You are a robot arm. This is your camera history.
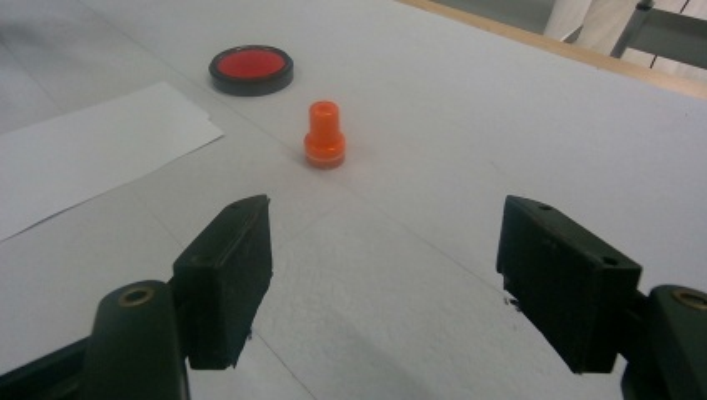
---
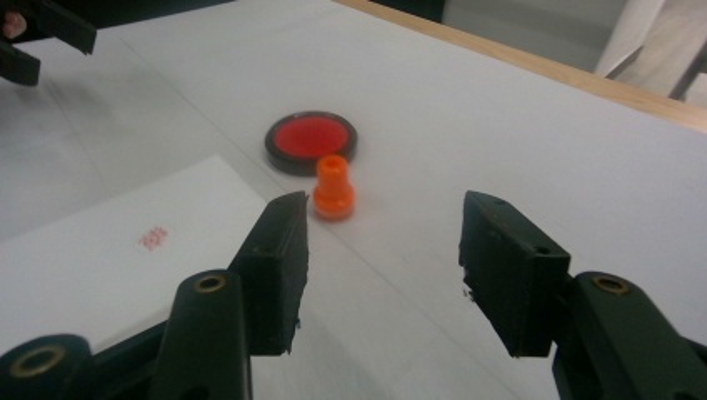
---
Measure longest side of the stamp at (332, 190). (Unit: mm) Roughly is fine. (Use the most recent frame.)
approximately 41 mm
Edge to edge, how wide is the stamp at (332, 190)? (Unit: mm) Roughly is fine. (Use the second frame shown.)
approximately 24 mm
